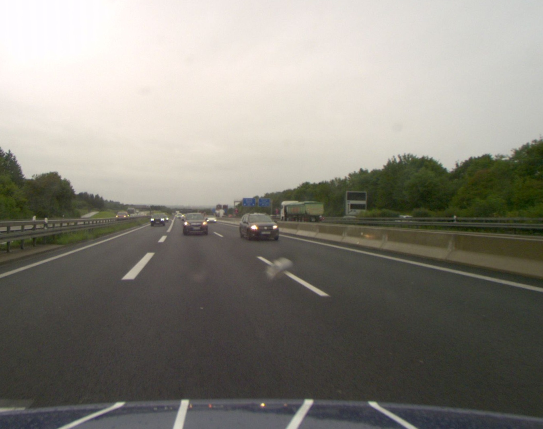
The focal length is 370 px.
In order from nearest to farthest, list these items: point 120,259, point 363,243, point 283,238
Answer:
1. point 120,259
2. point 363,243
3. point 283,238

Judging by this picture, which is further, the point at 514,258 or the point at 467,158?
the point at 467,158

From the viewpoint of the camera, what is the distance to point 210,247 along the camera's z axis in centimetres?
1743

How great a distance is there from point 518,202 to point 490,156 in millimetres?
23276

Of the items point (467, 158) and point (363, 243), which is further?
point (467, 158)

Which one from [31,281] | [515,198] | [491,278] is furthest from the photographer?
[515,198]

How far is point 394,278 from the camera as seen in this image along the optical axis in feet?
32.1

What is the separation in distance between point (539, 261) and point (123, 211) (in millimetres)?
67733

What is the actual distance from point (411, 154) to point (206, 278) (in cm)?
8467

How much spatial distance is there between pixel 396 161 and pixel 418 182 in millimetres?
14636

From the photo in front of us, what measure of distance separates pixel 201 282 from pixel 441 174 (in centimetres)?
7914

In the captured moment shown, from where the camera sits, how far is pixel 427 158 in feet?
274

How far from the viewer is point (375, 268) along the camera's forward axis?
11071 mm

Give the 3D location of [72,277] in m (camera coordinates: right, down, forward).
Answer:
(-5.47, 1.73, 9.06)

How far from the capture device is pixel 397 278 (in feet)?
31.9

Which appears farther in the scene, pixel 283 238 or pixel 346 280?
pixel 283 238

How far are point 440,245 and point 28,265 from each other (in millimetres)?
13088

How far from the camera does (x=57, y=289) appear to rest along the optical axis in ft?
24.6

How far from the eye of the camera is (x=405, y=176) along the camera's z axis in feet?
274

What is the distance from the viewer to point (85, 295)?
7.06m

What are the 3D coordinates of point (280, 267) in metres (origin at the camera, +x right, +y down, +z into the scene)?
(0.12, 1.55, 11.03)

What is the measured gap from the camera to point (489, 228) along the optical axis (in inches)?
1322

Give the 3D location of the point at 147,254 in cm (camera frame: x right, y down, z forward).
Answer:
(-521, 168, 1439)
